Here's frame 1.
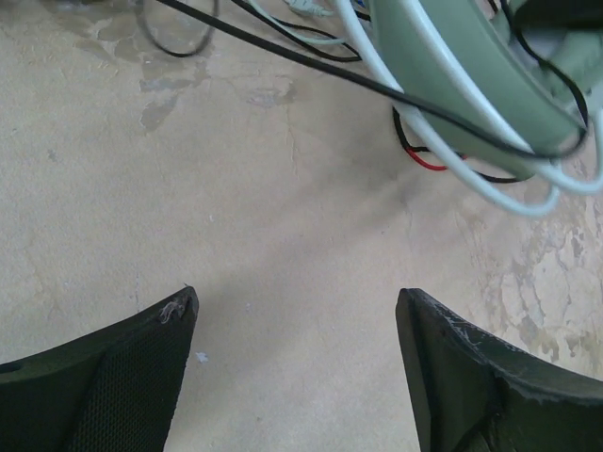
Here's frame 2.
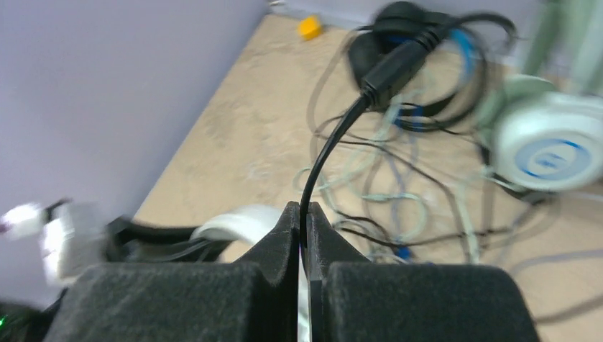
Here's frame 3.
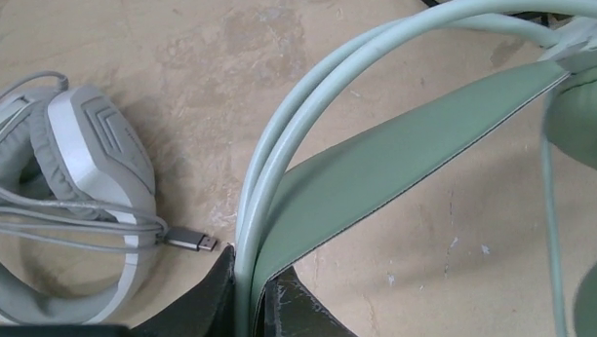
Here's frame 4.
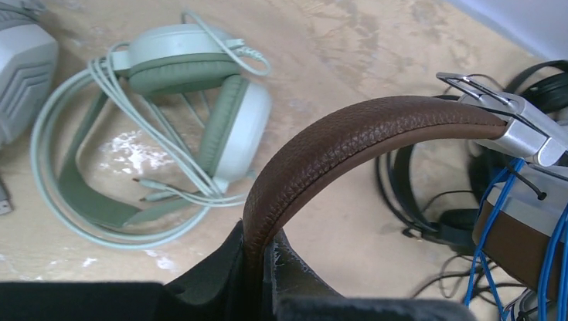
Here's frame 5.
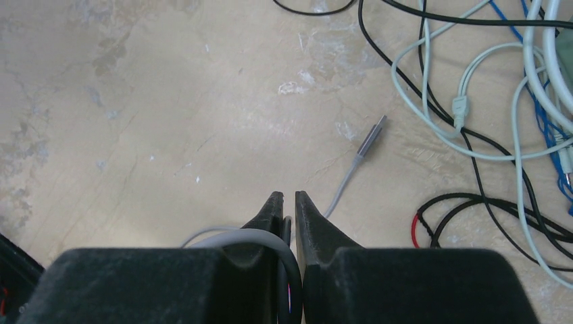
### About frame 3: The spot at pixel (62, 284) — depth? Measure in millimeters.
383

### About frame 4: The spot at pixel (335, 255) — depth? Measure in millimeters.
406

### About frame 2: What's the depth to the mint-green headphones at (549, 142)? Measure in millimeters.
281

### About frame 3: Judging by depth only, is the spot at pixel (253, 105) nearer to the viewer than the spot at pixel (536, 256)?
no

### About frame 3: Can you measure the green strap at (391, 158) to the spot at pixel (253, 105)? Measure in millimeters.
264

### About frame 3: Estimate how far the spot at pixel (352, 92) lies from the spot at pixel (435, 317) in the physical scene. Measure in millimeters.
187

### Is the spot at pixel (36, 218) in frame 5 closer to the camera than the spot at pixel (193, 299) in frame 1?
no

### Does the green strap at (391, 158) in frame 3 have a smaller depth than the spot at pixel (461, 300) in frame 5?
no

